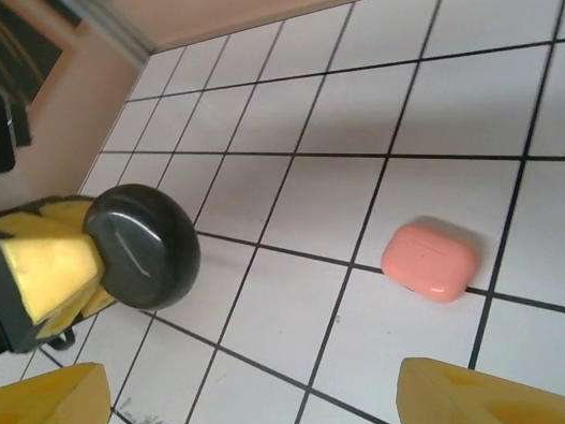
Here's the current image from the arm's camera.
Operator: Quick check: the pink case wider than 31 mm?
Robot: Yes.
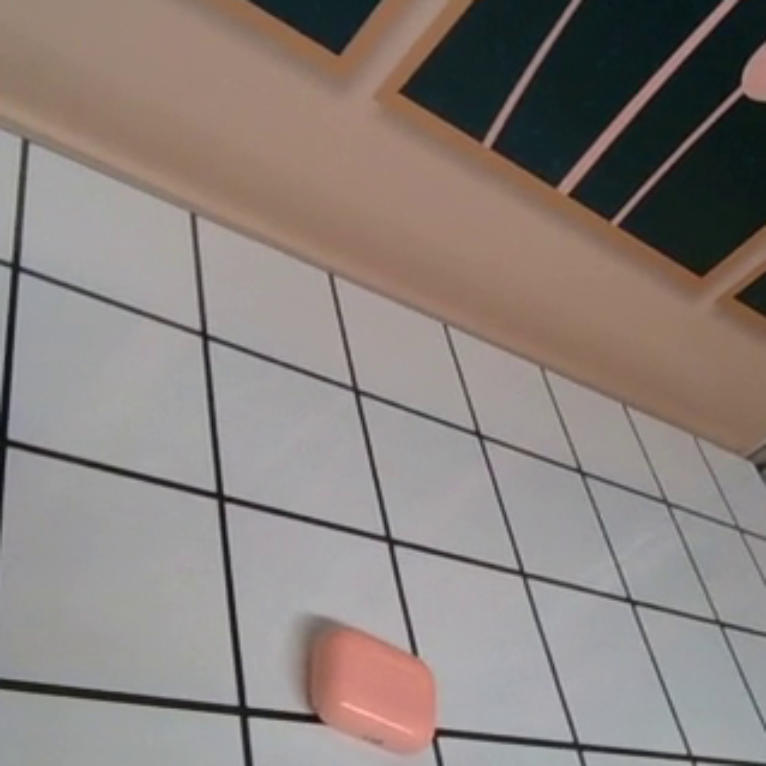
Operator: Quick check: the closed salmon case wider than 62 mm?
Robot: No.
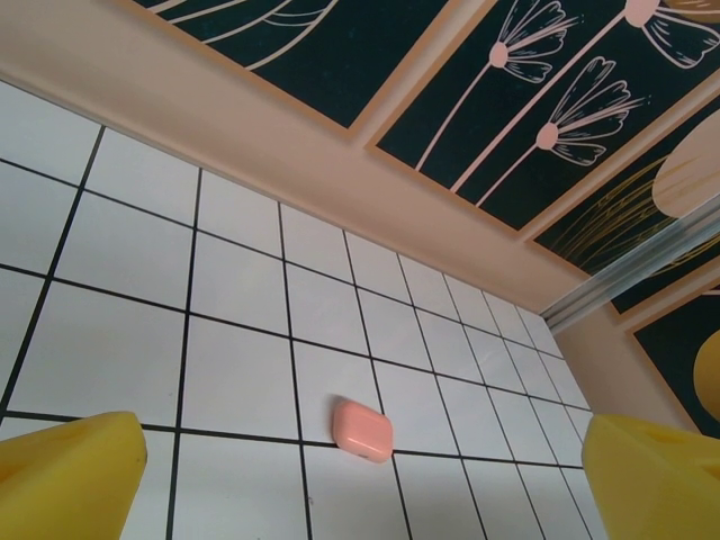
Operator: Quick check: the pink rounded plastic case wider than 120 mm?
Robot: No.
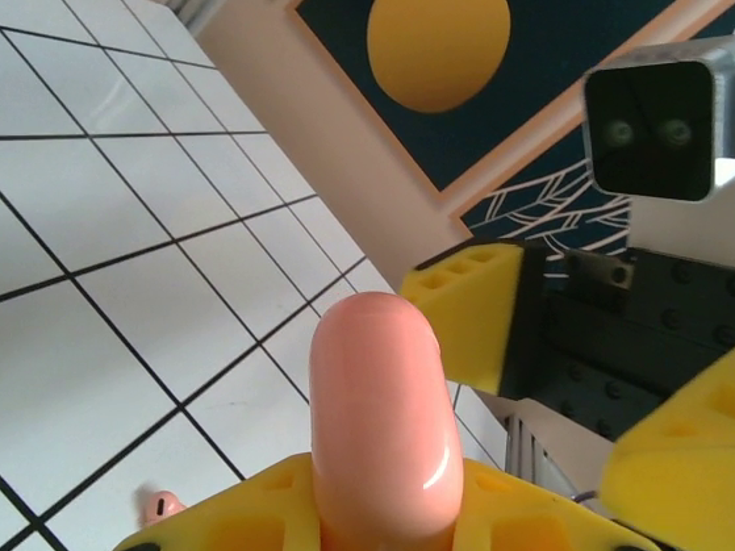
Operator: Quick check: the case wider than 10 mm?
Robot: Yes.
